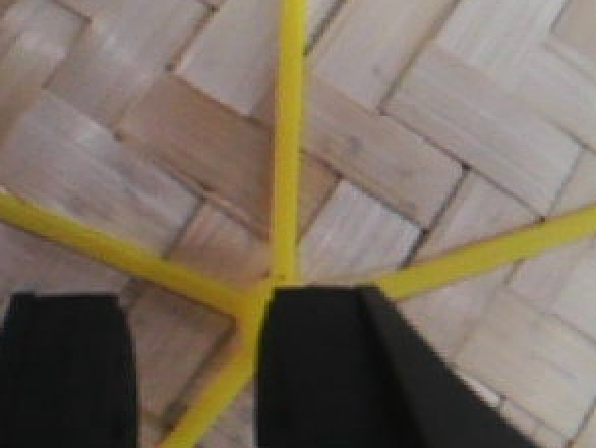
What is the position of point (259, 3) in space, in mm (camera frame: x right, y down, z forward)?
(-6, -38, 170)

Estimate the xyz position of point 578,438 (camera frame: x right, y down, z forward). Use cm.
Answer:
(4.6, 3.5, 18.3)

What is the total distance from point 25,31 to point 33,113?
0.048ft

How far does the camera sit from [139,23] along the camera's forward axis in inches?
6.63

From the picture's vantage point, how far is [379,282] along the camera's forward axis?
169 mm

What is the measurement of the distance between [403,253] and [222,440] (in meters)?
0.042

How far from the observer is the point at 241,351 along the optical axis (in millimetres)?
166

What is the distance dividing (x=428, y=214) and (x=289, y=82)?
0.032 m

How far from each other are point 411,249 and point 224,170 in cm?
3.4

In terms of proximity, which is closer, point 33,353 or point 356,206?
point 33,353

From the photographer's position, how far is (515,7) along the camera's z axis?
179 millimetres

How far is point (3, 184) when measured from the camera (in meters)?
0.166

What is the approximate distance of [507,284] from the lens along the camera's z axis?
176 mm

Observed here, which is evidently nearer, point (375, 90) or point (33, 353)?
point (33, 353)

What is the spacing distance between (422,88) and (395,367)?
8.5 cm

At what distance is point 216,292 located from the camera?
0.165 m

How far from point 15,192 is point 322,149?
5.2 centimetres

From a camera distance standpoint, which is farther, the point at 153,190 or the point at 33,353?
the point at 153,190

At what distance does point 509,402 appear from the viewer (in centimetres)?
17.8

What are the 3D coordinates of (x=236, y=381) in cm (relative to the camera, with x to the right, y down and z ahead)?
(-1.0, 2.5, 16.7)

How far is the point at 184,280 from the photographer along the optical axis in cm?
16.5
